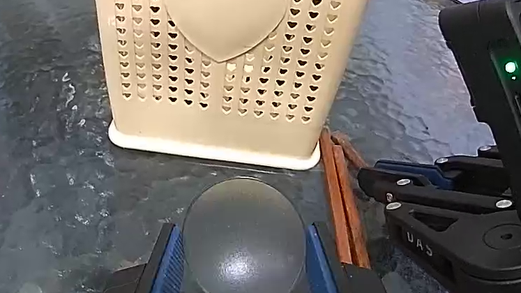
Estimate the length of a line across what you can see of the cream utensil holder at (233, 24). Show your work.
True size ≈ 12.8 cm
Edges: (95, 2), (356, 34)
Size in the image = sqrt((356 - 95)^2 + (34 - 2)^2) = 263 px
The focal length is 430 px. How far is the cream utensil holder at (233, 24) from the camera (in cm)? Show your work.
Distance from the camera = focal length * true size / size in the image = 430 * 12.8 / 263 = 20.9 cm
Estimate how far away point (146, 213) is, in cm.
22.4
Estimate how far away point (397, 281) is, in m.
0.20
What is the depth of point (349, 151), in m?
0.27
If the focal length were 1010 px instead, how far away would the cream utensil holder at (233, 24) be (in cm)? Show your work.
Distance from the camera = focal length * true size / size in the image = 1010 * 12.8 / 263 = 49.2 cm
